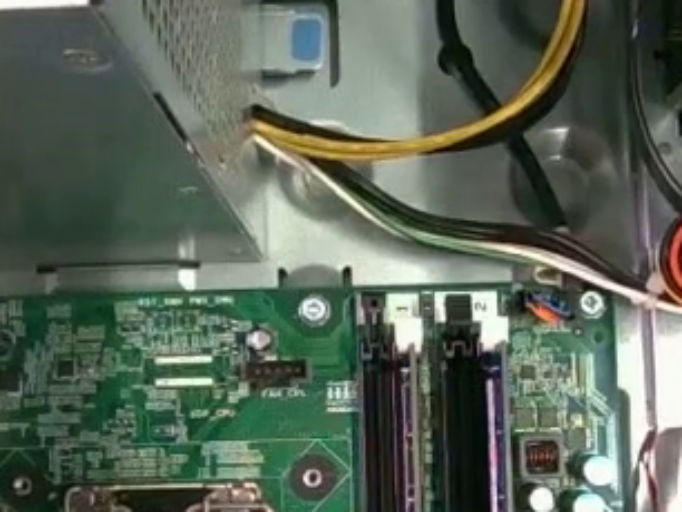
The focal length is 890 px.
The front-to-back separation from the surface at (x=88, y=194) back to the surface at (x=371, y=464) is 5.1 centimetres.
Seen from the camera, the surface at (x=393, y=185) lies at a depth of 24.9 centimetres.
Measured point to point, the surface at (x=25, y=34) and the surface at (x=88, y=194) are 7.0 centimetres apart.
In this image, the depth of the surface at (x=638, y=70) is roughly 24.1 centimetres.
